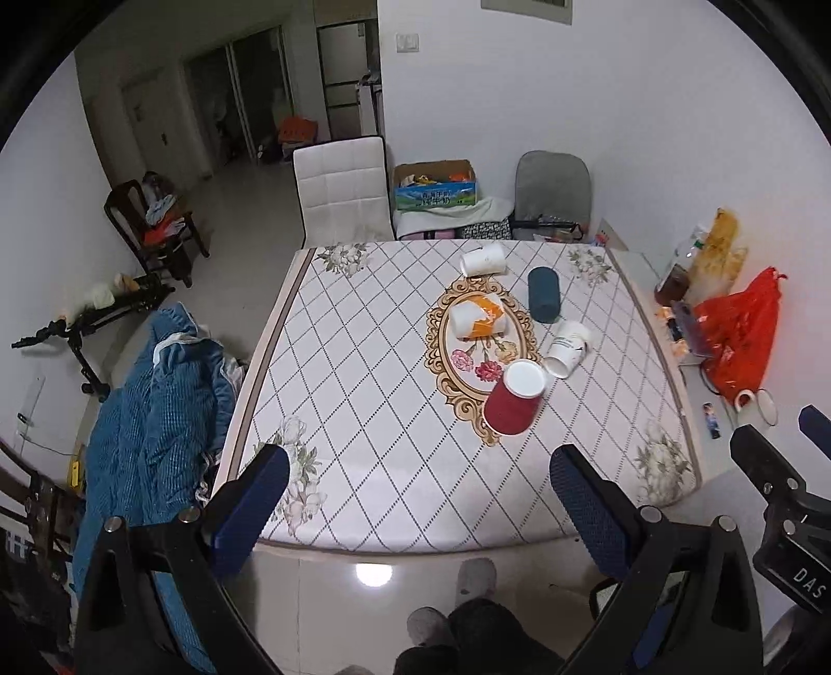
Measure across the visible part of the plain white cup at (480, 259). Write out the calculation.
Actual size ~ 10.3 cm
Endpoints: (460, 262), (506, 256)
Size in pixels = sqrt((506 - 460)**2 + (262 - 256)**2) = 46 px
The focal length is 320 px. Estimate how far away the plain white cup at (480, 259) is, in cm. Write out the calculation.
Depth = focal length * actual size / size in pixels = 320 * 10.3 / 46 = 71.7 cm
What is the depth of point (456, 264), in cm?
74.2
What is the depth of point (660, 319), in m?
0.604
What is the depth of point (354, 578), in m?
0.889
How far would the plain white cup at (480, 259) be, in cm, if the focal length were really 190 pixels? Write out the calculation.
Depth = focal length * actual size / size in pixels = 190 * 10.3 / 46 = 42.5 cm
